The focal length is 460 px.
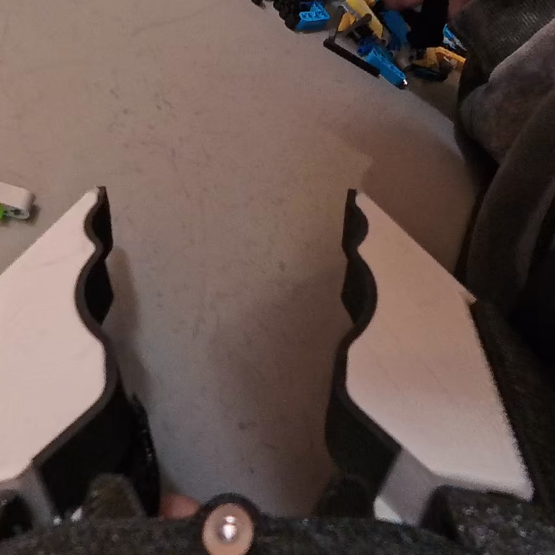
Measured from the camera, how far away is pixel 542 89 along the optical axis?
272 mm

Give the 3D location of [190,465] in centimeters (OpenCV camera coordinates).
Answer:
(-3.0, 6.0, 15.5)

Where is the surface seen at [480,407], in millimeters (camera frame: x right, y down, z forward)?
(30, 19, 75)

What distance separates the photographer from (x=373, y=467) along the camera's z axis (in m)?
0.075

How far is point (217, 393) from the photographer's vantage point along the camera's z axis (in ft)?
0.554

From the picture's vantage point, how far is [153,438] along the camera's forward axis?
15.1cm

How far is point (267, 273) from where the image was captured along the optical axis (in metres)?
0.202

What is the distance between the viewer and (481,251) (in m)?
0.262

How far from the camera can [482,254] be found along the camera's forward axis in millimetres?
259

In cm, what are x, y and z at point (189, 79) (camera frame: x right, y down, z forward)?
(-4.6, -10.2, 22.2)

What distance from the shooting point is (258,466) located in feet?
0.550

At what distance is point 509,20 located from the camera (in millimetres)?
286
